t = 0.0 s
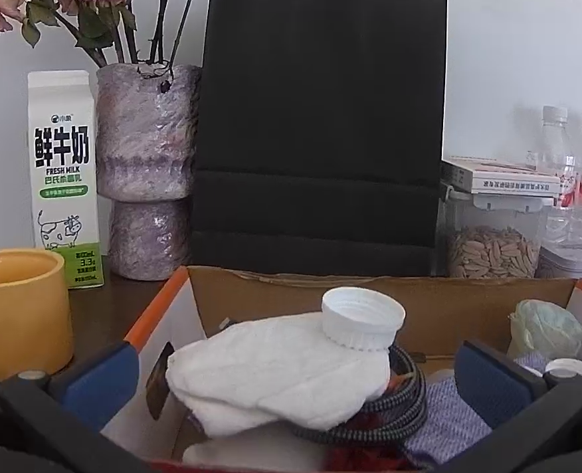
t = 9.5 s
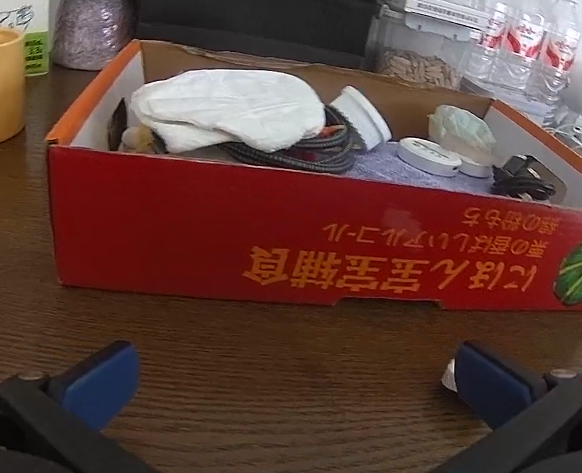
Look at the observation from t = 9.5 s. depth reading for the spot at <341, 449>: 17.0 cm
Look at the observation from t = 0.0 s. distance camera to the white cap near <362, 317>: 23.0 cm
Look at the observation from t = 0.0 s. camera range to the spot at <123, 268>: 54.9 cm
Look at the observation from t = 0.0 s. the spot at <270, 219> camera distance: 51.7 cm
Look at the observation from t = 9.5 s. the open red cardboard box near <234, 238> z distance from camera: 20.8 cm
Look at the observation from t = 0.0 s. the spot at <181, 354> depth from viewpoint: 22.1 cm
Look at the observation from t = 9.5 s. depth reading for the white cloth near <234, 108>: 23.8 cm
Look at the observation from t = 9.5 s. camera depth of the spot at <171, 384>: 18.2 cm
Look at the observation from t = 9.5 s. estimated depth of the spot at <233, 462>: 15.8 cm
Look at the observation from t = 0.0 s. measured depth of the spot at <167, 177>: 51.6 cm
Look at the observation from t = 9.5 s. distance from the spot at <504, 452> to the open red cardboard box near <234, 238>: 15.5 cm
